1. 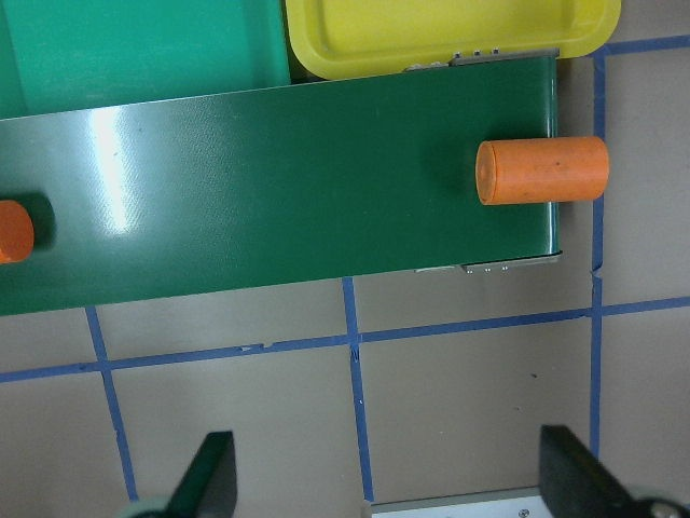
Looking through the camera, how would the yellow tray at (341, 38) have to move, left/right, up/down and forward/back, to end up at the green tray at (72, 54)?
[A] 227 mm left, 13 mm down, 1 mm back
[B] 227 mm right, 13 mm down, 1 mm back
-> A
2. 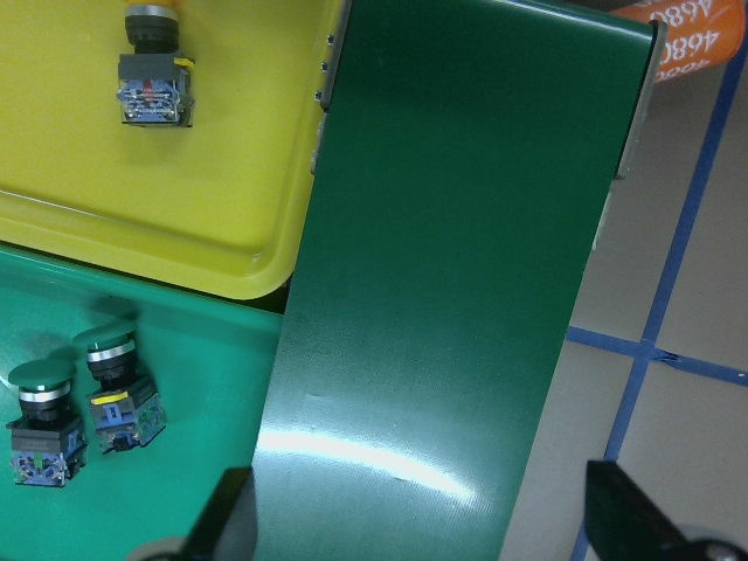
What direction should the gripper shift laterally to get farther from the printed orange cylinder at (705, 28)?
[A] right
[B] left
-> B
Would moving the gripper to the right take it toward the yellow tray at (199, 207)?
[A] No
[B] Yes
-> A
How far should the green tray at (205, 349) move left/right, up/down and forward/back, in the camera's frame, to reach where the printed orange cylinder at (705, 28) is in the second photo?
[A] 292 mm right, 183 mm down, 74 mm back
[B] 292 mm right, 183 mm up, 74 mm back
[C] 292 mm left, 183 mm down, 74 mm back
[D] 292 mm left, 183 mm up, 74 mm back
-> B
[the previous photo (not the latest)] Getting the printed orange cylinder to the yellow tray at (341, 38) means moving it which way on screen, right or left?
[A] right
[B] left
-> B
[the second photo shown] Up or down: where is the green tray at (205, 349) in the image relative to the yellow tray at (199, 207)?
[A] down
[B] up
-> A
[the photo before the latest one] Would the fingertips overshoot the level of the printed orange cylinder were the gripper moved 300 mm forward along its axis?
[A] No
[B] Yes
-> B
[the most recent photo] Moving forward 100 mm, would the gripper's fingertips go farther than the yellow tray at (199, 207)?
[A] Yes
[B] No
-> B
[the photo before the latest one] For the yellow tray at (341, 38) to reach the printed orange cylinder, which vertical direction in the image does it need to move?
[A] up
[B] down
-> B
